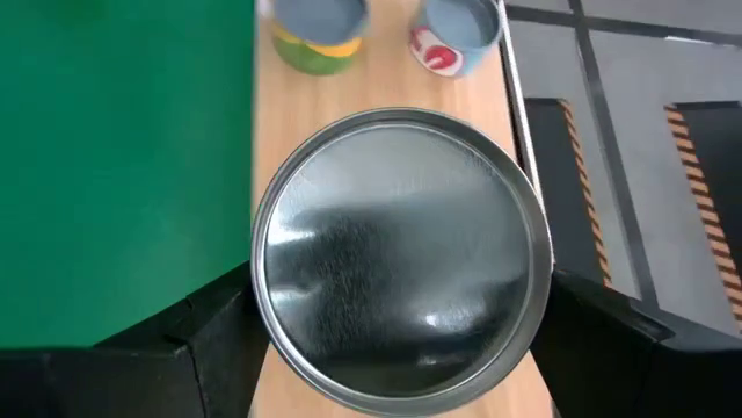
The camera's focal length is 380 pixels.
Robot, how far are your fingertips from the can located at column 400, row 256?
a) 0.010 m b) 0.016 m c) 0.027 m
c
